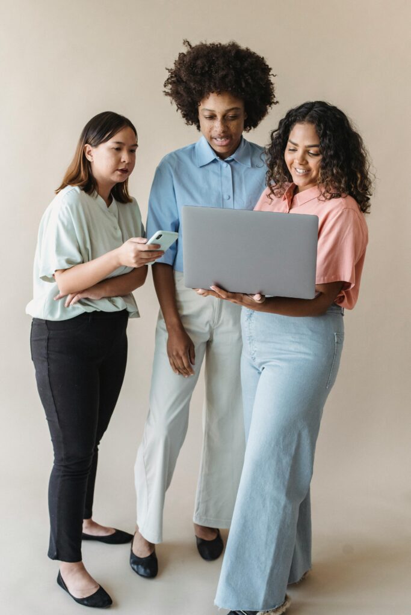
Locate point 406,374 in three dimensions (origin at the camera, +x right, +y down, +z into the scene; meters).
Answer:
(0.98, 0.33, 3.37)

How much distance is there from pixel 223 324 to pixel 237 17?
5.37 ft

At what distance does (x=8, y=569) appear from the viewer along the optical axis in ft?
8.02

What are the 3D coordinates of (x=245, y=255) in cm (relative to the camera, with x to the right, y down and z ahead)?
(10, -13, 179)

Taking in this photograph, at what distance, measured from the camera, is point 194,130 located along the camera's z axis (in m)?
3.26

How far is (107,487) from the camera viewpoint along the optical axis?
3074 mm

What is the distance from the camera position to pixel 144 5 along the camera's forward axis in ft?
10.5

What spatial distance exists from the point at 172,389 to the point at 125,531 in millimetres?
697

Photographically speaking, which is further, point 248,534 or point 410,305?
point 410,305

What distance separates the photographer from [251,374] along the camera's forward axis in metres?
2.16

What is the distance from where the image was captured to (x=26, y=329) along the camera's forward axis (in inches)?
133

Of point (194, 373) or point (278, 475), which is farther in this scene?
point (194, 373)

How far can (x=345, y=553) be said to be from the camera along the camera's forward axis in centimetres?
263

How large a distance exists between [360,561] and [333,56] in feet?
7.25

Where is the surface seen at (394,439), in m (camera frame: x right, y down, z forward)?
(0.92, 0.64, 3.36)

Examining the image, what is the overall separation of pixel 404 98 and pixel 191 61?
1.34 metres

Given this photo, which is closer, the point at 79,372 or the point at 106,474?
the point at 79,372

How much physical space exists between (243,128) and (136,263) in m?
0.79

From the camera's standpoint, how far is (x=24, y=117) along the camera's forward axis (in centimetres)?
321

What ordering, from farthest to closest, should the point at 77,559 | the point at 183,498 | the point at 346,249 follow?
the point at 183,498
the point at 77,559
the point at 346,249

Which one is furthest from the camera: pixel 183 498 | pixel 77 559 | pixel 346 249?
pixel 183 498

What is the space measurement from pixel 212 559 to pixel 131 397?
106cm

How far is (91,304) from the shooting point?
2.11 meters
